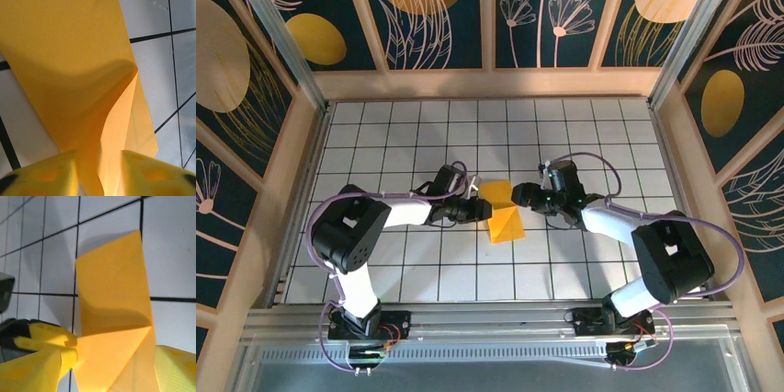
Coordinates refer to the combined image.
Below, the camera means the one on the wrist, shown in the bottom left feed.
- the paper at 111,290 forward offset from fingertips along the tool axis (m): 0.097
